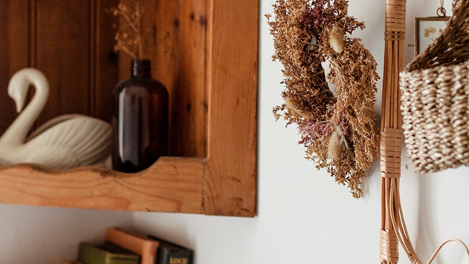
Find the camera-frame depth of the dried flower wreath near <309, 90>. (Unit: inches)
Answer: 38.2 in.
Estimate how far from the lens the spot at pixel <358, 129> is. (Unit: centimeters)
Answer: 92.5 cm.
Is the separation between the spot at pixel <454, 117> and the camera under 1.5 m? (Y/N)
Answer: Y.
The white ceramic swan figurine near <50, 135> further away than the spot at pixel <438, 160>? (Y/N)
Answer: Y.
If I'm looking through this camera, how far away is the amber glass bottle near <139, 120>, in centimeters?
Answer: 111.6 cm.
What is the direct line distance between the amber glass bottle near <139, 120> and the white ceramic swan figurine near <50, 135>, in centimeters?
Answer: 13.6 cm.
